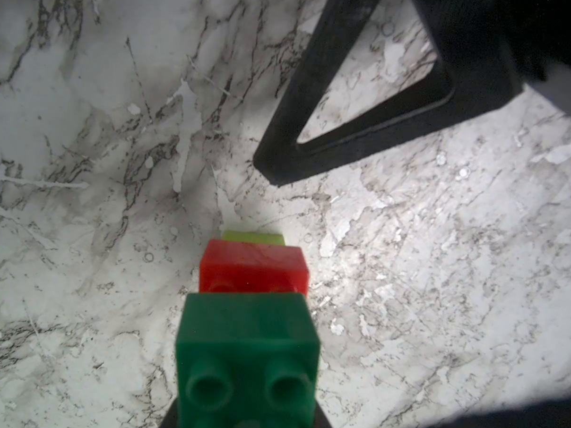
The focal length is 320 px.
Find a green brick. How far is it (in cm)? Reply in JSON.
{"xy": [246, 339], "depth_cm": 6.7}
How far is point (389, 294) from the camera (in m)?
0.169
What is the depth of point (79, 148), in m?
0.148
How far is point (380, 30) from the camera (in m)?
0.130
